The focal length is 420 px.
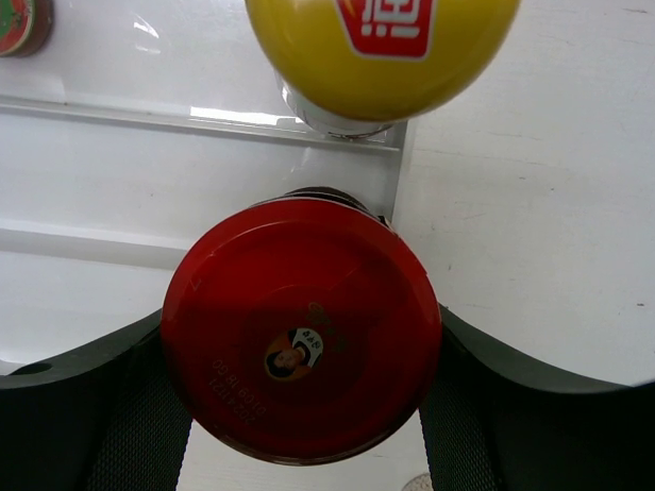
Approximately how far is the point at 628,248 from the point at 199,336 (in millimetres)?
269

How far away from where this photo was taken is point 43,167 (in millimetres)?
246

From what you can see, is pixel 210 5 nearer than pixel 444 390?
No

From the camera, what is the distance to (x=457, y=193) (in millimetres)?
249

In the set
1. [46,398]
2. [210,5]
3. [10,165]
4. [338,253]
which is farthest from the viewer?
[10,165]

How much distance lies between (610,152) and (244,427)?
249 millimetres

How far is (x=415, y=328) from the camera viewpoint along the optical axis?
97mm

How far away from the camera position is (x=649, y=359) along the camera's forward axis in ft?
0.92

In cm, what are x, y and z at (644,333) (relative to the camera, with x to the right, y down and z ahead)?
(21.1, 5.8, 27.3)

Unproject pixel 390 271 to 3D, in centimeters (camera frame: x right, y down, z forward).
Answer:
(1.4, 0.6, 9.4)

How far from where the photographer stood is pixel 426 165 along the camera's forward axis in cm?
24.4

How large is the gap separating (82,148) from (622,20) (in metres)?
0.30

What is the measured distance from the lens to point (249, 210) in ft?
0.31

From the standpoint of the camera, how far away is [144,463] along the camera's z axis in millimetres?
93

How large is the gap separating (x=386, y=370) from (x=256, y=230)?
0.148 feet

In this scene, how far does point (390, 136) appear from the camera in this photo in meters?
0.23

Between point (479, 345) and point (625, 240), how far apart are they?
0.729 ft

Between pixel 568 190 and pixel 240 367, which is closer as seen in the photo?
pixel 240 367

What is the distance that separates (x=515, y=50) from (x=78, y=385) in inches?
9.69

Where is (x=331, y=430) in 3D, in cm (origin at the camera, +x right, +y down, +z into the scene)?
(0.1, 4.6, 10.3)

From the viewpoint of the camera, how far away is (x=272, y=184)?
9.68 inches

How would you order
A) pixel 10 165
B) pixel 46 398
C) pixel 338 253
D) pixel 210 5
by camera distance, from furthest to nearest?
pixel 10 165 → pixel 210 5 → pixel 338 253 → pixel 46 398

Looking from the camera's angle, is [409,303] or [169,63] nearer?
[409,303]
